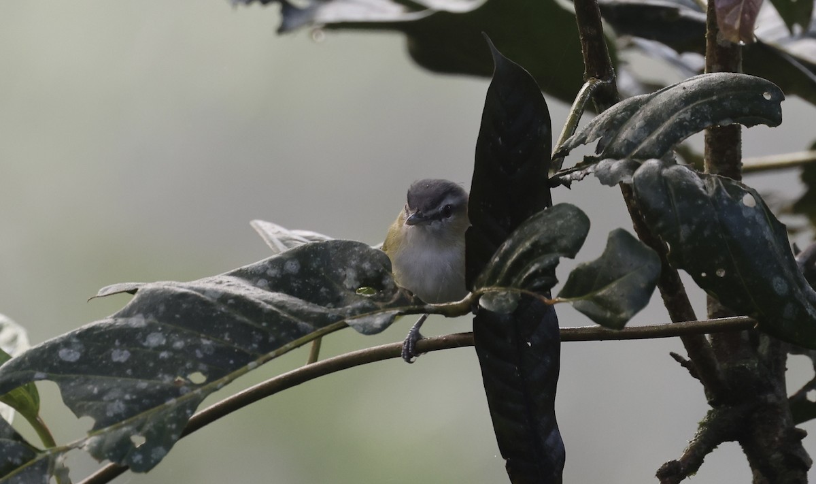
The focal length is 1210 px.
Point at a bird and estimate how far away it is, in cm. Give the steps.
Position in the image: (429, 247)
Edge pixels: (411, 361), (437, 180)
Span in pixels = √((437 - 411)² + (361 - 180)²) = 183 px
True span ≈ 6.6 cm
Depth = focal length × true span / span in pixels = 1210 × 6.6 / 183 = 43.6 cm
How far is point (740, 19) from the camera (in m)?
0.30
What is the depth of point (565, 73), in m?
0.42
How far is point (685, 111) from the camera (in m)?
0.26
